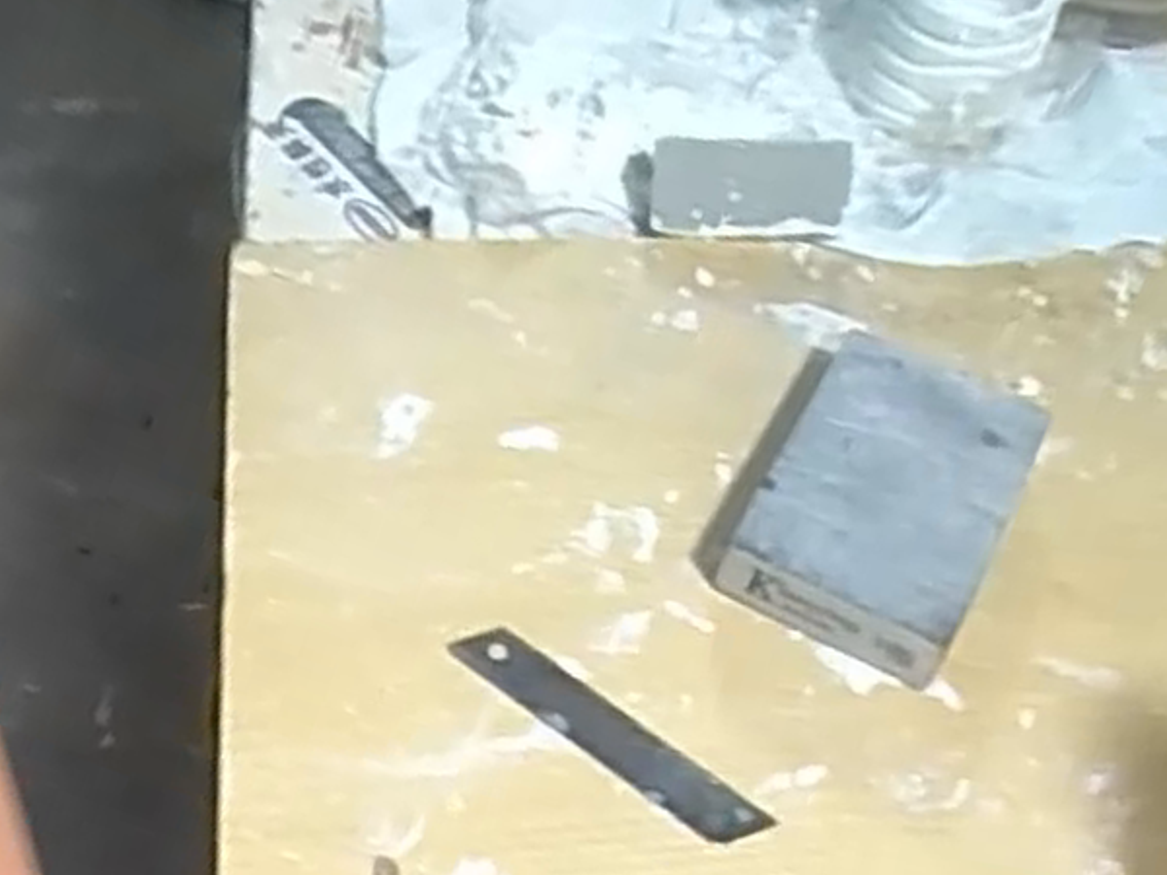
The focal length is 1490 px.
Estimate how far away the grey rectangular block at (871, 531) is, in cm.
45.3
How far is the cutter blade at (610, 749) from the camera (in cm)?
41.8
